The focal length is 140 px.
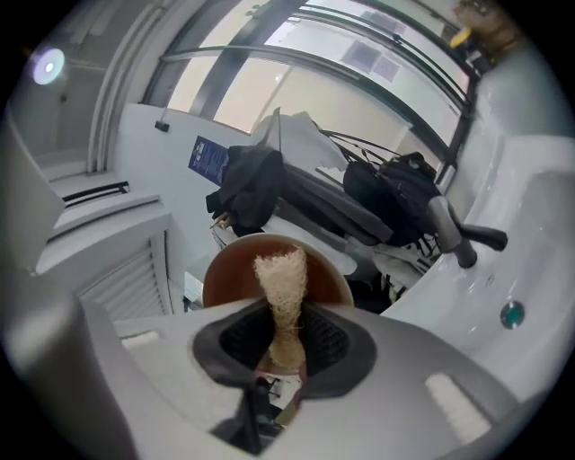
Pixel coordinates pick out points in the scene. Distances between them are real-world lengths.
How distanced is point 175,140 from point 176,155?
155 mm

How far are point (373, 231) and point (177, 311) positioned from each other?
12.596 feet

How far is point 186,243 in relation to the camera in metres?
1.334

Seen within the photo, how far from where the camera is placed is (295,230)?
0.559 m

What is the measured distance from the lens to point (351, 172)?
585mm

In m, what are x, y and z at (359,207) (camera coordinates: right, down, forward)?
(0.279, -0.088, 0.490)

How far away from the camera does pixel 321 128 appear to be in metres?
0.576

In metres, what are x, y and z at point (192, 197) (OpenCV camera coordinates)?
(-0.906, -0.304, 1.096)

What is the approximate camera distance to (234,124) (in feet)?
3.788

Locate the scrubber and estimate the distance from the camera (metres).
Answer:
[280, 273], 0.089 metres

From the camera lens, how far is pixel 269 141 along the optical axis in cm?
57.6

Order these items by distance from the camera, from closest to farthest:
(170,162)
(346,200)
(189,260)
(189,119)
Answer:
1. (346,200)
2. (189,119)
3. (170,162)
4. (189,260)

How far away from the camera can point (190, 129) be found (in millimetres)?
869

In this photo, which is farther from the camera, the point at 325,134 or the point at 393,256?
the point at 393,256

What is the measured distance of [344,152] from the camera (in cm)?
58.4

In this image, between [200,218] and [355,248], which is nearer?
[355,248]

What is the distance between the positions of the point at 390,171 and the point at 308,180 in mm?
404

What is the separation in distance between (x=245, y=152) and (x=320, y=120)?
2.914 feet
